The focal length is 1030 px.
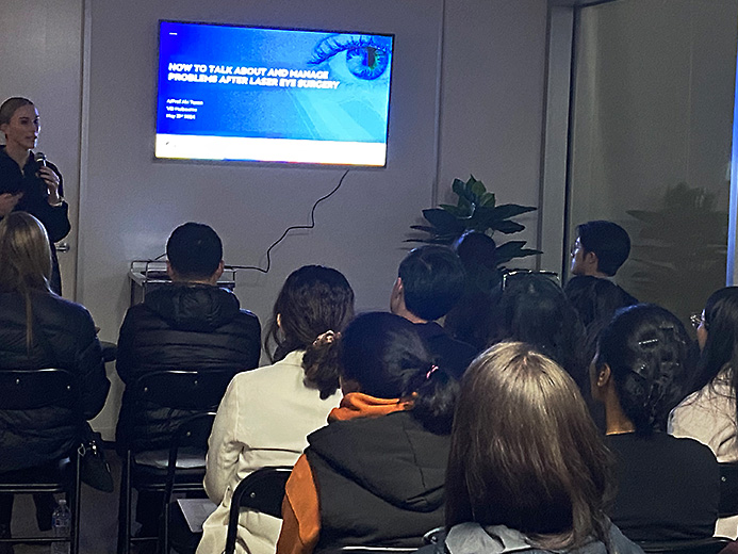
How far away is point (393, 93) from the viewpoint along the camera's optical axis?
6.03 m

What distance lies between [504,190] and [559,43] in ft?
3.10

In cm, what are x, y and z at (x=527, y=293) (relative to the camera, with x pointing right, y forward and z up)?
(52, 337, -5)

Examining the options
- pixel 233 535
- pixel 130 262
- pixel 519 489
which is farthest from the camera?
pixel 130 262

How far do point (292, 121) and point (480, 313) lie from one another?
2166mm

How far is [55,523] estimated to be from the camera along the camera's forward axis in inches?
155

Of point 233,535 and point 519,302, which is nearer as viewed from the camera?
point 233,535

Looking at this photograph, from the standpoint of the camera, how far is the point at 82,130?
18.3 feet

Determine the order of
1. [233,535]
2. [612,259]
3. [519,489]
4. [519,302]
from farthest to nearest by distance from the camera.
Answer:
[612,259], [519,302], [233,535], [519,489]

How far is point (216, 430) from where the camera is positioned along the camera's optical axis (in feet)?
8.62

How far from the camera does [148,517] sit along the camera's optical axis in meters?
3.65

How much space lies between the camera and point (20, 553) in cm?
379

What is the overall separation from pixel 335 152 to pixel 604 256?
6.49ft

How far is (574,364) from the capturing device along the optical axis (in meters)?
3.36

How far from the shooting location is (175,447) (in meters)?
3.13

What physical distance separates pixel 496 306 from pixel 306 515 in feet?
5.47

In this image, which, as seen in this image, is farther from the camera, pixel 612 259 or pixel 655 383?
pixel 612 259

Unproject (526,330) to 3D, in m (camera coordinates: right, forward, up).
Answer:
(0.51, 3.34, -0.17)

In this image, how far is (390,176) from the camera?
6.06 meters

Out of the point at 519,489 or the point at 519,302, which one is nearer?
the point at 519,489

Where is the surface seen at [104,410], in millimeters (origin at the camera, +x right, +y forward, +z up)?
(-1490, 5817, -754)

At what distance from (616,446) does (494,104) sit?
14.5ft

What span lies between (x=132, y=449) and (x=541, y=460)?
2.21m
